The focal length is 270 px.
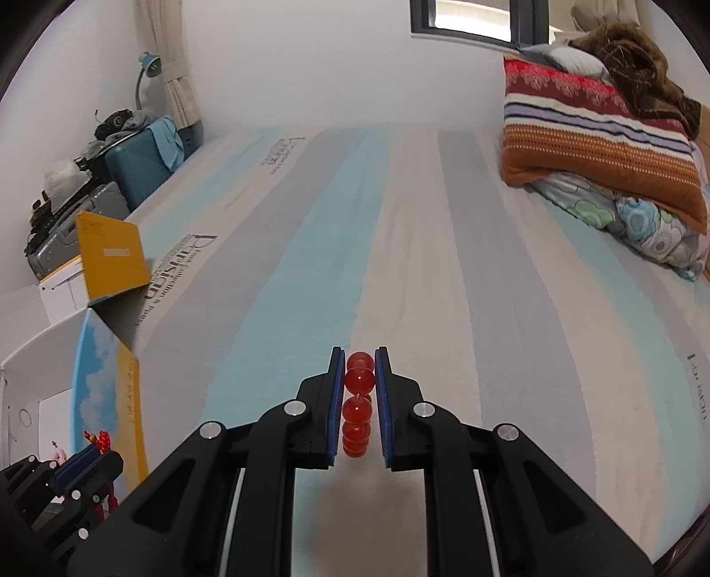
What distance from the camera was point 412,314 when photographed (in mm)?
350

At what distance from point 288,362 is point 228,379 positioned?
0.08 meters

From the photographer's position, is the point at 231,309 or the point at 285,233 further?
the point at 285,233

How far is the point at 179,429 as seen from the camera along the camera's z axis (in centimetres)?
23.0

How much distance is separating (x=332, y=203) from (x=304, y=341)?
35.5 cm

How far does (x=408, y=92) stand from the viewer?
0.83 m

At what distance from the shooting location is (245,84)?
0.84 metres

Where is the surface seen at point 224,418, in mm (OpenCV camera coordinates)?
(-149, 141, 246)

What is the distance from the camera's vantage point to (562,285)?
37.8 centimetres

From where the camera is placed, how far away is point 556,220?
0.54 metres

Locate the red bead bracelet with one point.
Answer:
(358, 399)

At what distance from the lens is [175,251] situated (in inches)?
18.95

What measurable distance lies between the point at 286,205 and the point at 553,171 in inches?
27.38

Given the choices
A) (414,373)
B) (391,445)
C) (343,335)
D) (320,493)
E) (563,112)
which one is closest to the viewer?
(391,445)

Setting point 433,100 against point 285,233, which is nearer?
point 285,233

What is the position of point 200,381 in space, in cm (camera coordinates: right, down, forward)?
(-19.7, 11.3, 27.7)

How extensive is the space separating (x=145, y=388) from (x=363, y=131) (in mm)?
1009

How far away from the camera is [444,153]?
764mm
